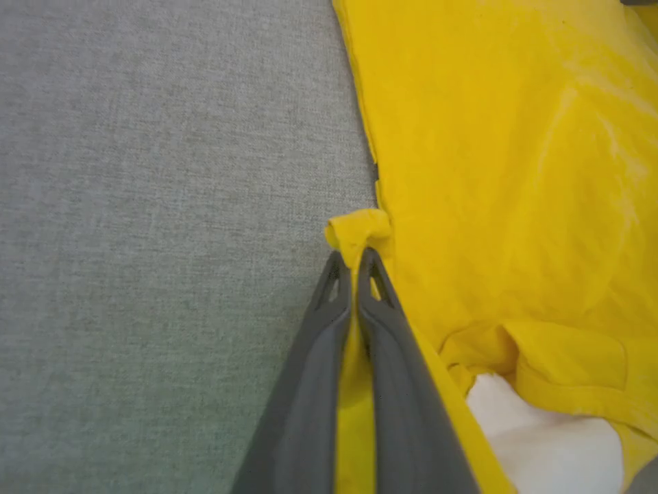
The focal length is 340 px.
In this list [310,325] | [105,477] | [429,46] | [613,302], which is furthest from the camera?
[429,46]

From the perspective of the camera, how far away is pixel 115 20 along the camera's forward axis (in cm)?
13.3

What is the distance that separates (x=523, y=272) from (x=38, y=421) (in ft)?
0.587

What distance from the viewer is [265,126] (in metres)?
0.138

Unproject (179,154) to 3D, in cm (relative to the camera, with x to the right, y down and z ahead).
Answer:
(-5.6, -3.5, 12.6)

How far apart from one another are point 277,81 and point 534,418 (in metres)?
0.168

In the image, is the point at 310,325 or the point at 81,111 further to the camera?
the point at 81,111

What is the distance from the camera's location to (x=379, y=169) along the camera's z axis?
0.140 meters

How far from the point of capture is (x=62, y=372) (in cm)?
10.4

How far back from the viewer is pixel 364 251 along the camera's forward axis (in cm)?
9.5

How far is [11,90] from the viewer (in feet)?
0.384

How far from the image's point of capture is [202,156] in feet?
0.421

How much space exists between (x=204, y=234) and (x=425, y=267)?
8.4 cm

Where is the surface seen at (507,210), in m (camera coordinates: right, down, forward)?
(0.080, -0.017, 0.147)

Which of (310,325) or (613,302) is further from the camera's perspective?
(613,302)

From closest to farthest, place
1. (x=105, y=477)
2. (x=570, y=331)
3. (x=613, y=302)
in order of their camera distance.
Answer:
1. (x=105, y=477)
2. (x=570, y=331)
3. (x=613, y=302)

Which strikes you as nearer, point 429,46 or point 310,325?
point 310,325

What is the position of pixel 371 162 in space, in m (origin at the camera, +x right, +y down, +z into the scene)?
(0.019, -0.038, 0.147)

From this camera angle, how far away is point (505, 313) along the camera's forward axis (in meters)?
0.133

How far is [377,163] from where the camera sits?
0.466ft

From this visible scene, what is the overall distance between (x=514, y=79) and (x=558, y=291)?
0.115m

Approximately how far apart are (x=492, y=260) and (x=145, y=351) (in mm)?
133
